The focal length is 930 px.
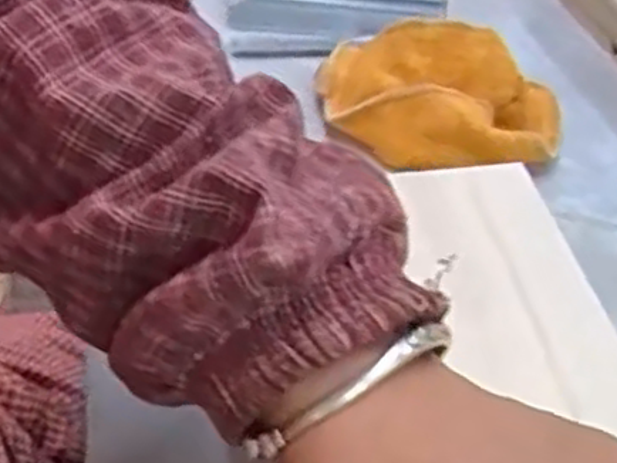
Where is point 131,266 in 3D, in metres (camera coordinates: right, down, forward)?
(-0.042, 0.008, 0.224)

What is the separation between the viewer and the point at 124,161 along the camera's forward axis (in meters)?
0.230

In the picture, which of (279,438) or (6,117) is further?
(6,117)

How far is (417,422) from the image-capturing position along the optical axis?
0.682 ft

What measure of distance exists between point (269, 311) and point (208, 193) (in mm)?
30

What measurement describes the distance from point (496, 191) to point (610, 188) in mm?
139

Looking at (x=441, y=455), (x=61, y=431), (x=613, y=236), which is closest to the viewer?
(x=441, y=455)

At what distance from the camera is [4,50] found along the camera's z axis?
0.227 meters

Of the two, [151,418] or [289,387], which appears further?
[151,418]

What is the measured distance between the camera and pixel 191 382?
0.740 feet

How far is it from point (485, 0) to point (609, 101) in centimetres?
13.4

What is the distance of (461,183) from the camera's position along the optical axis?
1.139 ft

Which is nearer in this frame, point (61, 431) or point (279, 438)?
point (279, 438)

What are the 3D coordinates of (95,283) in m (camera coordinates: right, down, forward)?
(-0.052, 0.013, 0.233)

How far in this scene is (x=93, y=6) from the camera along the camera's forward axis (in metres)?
0.233

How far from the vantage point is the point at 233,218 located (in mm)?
209

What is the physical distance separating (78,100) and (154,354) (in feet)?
0.209

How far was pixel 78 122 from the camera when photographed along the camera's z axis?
225mm

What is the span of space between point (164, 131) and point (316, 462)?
8.6 cm

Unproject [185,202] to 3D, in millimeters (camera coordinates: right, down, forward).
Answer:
(-27, -7, 210)

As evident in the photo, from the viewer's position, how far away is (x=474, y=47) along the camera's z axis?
1.555ft

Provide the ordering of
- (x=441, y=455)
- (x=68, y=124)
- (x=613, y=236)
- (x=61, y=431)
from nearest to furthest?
(x=441, y=455), (x=68, y=124), (x=61, y=431), (x=613, y=236)

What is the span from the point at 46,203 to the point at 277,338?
0.256ft
